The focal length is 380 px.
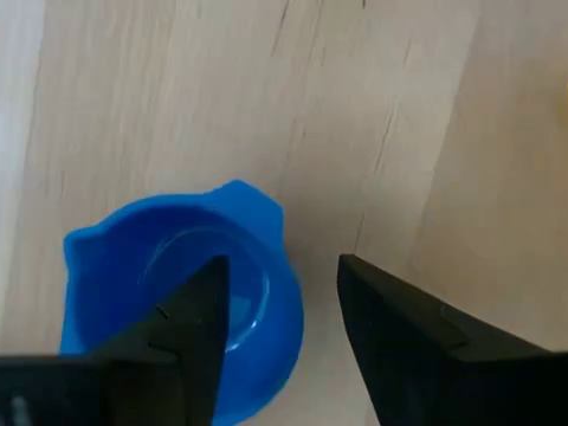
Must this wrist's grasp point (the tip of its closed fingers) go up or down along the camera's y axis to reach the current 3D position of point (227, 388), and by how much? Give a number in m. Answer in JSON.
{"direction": "down", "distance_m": 0.033}

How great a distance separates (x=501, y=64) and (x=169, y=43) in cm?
10.5

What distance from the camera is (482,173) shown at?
125 millimetres

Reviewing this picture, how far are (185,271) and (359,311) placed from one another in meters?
0.06

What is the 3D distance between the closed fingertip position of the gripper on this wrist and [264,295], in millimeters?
23

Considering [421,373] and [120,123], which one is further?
[120,123]

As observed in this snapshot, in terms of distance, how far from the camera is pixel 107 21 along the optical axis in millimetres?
126

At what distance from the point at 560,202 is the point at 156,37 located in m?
0.14

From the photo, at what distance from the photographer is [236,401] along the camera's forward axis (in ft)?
0.35

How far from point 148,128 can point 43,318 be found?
8.3 cm

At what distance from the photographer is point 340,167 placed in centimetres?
12.7

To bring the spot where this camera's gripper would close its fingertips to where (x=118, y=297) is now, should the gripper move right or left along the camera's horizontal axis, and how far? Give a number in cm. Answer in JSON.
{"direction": "left", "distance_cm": 5.0}

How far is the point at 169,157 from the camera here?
13.0 centimetres

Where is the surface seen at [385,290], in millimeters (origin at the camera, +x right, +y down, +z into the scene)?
(22, 17, 88)

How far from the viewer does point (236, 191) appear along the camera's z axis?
10.1cm

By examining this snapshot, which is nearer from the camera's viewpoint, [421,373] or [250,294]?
[421,373]

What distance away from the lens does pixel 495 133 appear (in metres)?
0.12

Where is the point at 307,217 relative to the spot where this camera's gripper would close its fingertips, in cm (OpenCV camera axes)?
(0.6, -1.7, 2.0)

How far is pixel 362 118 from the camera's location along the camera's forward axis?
4.94 inches

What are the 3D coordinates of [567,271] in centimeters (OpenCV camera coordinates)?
(8.8, 1.8, 12.7)

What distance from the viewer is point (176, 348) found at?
2.34 inches

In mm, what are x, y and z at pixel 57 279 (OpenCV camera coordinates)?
(-84, 25, 136)

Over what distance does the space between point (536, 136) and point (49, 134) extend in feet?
0.53

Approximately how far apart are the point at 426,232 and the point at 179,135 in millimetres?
88
